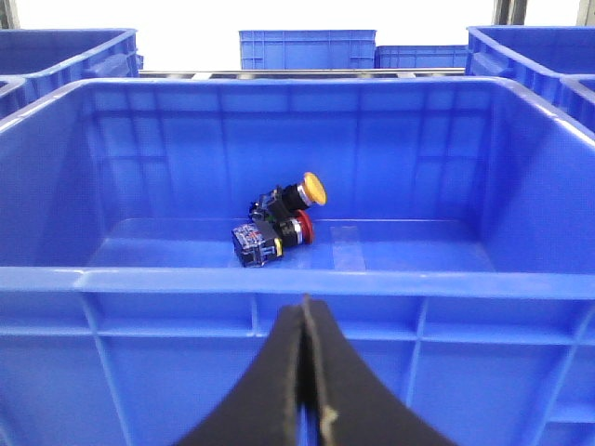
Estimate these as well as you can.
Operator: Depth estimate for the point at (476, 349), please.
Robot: Around 19.9 centimetres.
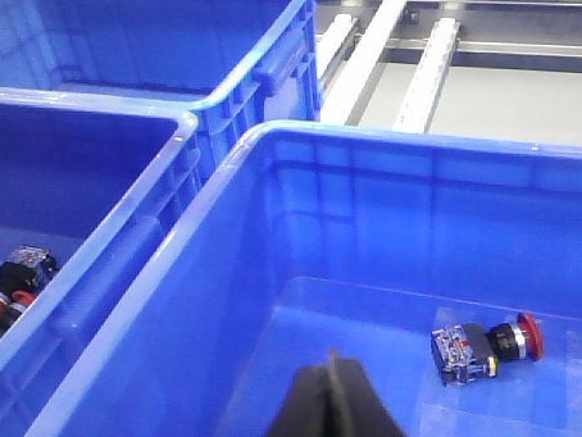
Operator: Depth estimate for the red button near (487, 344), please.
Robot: Around 46.9 centimetres.
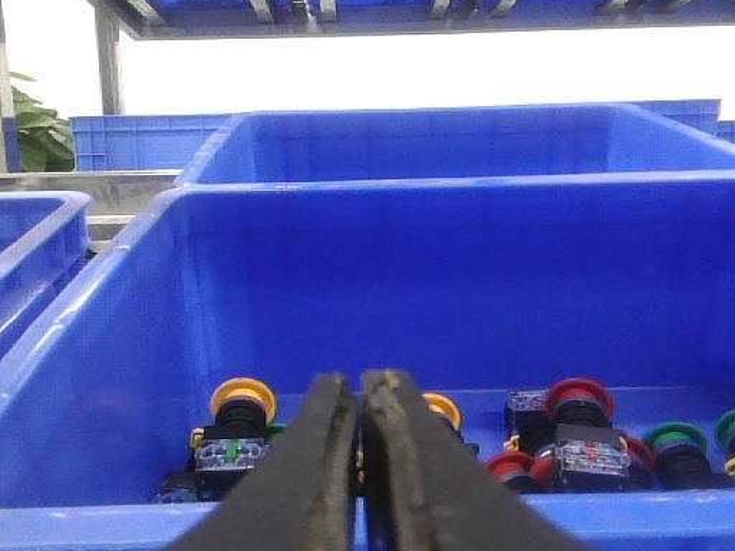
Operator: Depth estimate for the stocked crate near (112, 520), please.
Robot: Around 18.1 centimetres.
